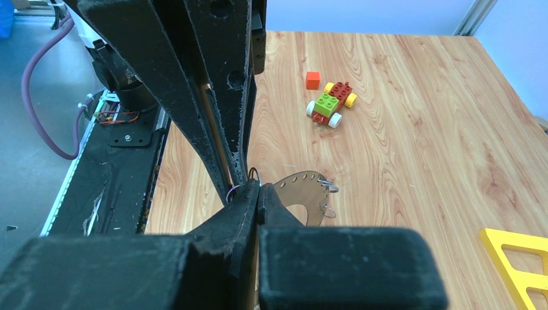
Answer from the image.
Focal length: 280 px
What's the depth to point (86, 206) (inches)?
16

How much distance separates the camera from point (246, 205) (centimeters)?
11

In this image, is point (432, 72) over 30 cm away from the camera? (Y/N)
Y

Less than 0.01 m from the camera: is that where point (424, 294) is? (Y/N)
N

